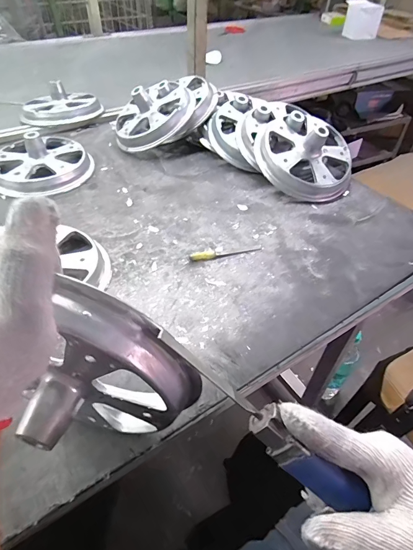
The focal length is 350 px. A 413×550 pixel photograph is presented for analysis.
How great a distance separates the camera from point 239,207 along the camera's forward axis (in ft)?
2.222

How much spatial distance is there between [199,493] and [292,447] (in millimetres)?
910

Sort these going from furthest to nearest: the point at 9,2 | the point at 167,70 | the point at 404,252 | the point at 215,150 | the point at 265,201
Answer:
the point at 9,2, the point at 167,70, the point at 215,150, the point at 265,201, the point at 404,252

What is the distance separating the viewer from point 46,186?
67.7 centimetres

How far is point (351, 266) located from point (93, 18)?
1424 millimetres

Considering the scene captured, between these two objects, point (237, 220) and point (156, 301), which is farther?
point (237, 220)

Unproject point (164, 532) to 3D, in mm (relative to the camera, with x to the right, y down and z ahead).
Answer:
(-105, 651, 876)

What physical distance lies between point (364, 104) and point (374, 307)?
1.319 metres

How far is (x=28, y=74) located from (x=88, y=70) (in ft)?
0.675

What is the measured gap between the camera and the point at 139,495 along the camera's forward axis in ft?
3.066

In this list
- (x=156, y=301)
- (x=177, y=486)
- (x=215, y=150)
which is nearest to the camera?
(x=156, y=301)

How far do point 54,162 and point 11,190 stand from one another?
0.100 metres

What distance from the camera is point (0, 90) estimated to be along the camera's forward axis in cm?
110.9

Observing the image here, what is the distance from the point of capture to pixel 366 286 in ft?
1.796

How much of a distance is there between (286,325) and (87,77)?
1.211 meters

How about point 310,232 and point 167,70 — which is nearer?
point 310,232

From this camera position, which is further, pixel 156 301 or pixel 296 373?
pixel 296 373

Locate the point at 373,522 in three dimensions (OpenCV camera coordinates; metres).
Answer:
(0.110, 0.164, 0.230)

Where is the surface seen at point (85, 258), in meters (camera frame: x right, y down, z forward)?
(-0.182, -0.025, 0.524)

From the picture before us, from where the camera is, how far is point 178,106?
76.1 cm

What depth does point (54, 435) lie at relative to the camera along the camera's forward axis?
26.5 cm

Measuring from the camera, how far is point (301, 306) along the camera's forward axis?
1.669 feet

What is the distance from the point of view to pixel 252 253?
1.925ft
